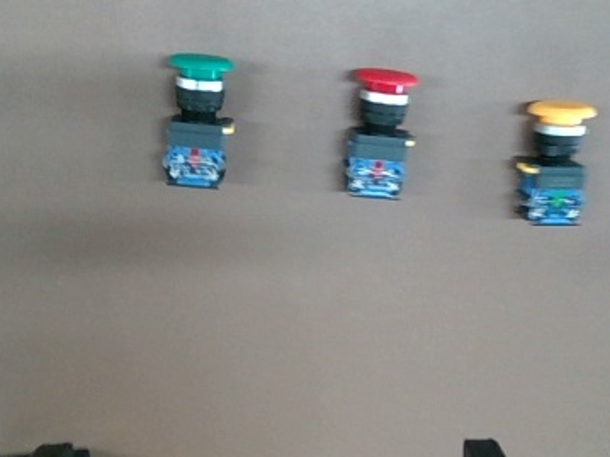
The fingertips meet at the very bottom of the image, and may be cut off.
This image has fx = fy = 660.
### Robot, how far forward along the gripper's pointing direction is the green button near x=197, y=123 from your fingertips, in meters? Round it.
0.24 meters

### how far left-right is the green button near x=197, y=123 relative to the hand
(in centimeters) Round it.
Left 6 centimeters

